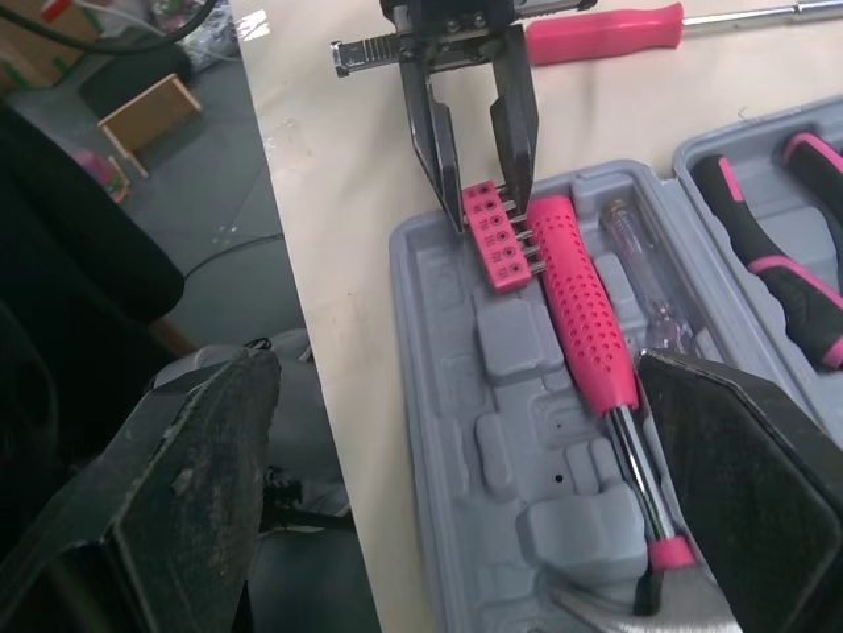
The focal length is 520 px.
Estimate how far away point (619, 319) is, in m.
0.20
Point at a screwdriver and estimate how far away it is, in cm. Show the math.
Pixel: (589, 332)
Edge pixels: (540, 200), (675, 567)
Apparent span = sqrt((675 - 540)^2 + (567 - 200)^2) = 391 px
True span: about 14.9 cm
Depth = focal length * true span / apparent span = 520 * 14.9 / 391 = 19.8 cm
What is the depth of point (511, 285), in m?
0.22
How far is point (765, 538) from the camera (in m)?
0.06
